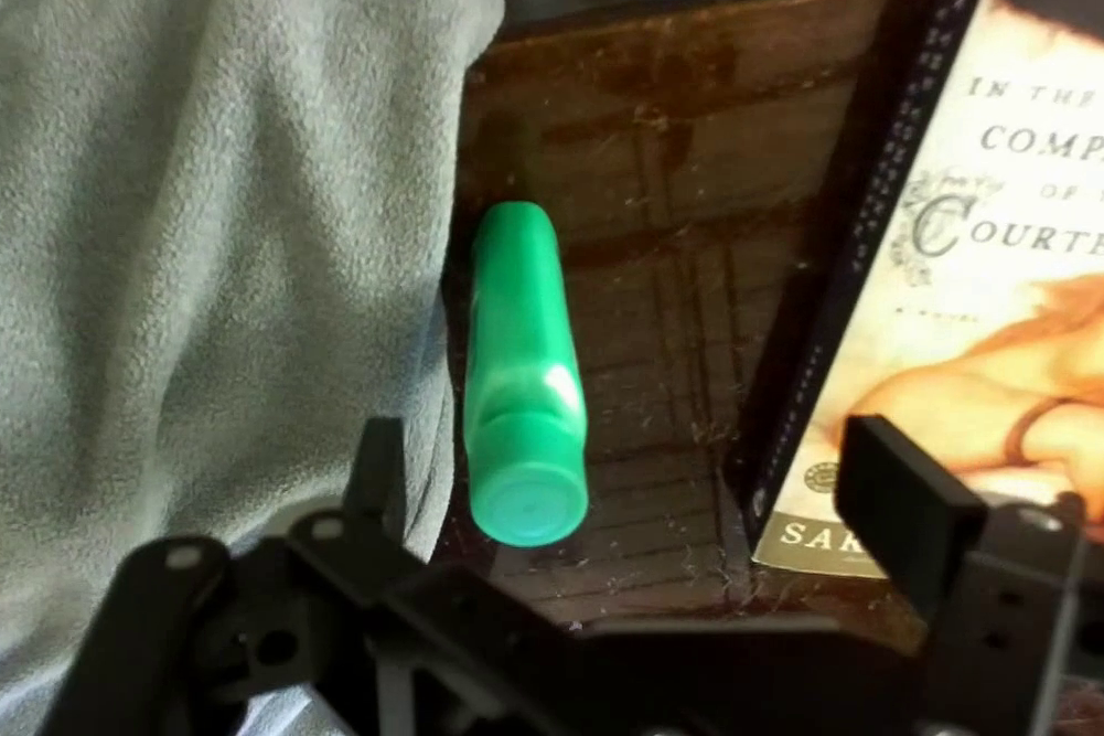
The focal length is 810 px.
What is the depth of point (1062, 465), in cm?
23.6
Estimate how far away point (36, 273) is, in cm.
18.2
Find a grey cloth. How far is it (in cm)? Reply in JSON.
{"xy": [93, 274], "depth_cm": 18.6}
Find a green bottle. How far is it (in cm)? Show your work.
Location: (525, 372)
Edges: (465, 375), (579, 373)
Span in pixels = √((579 − 465)² + (375 − 373)²) = 114 px
Actual span ≈ 2.4 cm
Depth = focal length × actual span ÷ span in pixels = 810 × 2.4 ÷ 114 = 17.1 cm
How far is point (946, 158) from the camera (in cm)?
18.9
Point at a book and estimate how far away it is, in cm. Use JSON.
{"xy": [998, 372], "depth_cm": 22.0}
